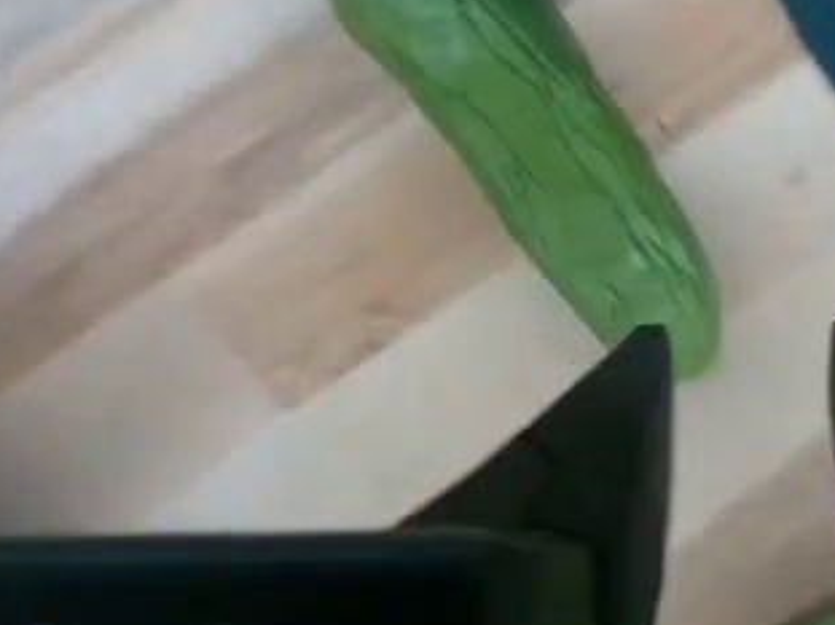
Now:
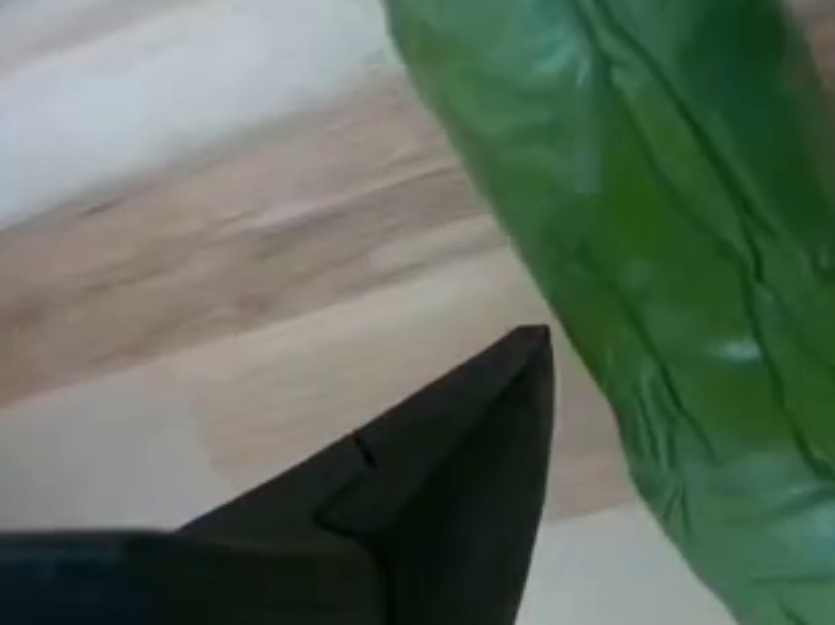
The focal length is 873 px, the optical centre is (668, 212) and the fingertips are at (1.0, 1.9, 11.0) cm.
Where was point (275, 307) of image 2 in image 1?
[248, 210]
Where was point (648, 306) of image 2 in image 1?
[497, 116]
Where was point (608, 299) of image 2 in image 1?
[475, 116]
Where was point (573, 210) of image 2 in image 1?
[454, 72]
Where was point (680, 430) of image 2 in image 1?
[529, 185]
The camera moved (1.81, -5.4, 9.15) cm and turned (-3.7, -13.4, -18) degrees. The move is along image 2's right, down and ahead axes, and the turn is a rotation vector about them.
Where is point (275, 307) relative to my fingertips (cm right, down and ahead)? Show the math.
Same point in image 1: (248, 210)
Lens distortion: small
Corrected for the turn = (248, 210) rotated by (3.7, 13.4, 18) degrees = (501, 66)
Disparity in y = 66 - 307 = -241 px
Pixels from centre = 66 - 212 = -146 px
Depth = (focal length * move down - pixels from centre * move ahead) / disparity = (873 * (-5.4) - (-146) * 9.15) / (-241) = (-4714.2 - (-1335.9)) / (-241) = -3378.3 / (-241) = 14.0 cm
Right of the camera = (x - centre x) * depth / focal length = (275 - 668) * 14.0 / 873 = -6.3 cm
Down from the camera = (y - centre y) * depth / focal length = (307 - 212) * 14.0 / 873 = 1.5 cm
Offset = (right, down, depth) - fingertips = (-6.3, 1.5, 14.0) - (1.0, 1.9, 11.0) = (-7.3, -0.4, 3.0) cm
Between the fingers? no
